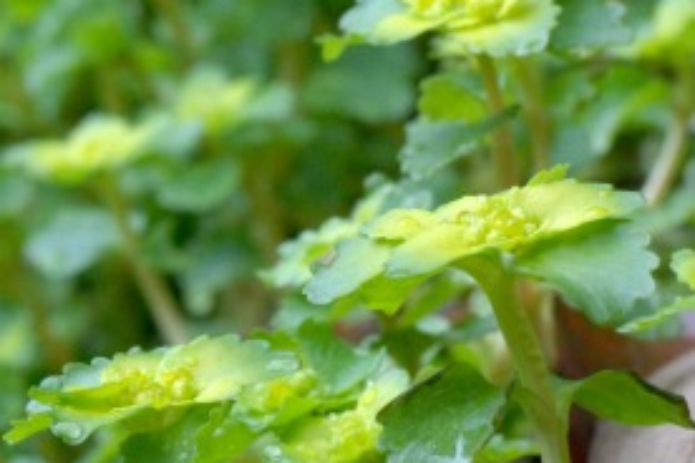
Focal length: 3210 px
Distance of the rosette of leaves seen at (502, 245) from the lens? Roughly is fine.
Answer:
I'd estimate 332mm.
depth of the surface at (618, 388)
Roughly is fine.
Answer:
It's 351mm away.
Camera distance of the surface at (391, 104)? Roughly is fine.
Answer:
495mm.
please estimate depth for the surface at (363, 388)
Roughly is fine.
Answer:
The depth is 369mm.
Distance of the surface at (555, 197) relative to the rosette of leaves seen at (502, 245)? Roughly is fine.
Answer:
About 12mm.
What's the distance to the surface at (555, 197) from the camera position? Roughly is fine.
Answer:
Roughly 340mm.
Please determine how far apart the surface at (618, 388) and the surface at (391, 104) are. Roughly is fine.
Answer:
My estimate is 148mm.
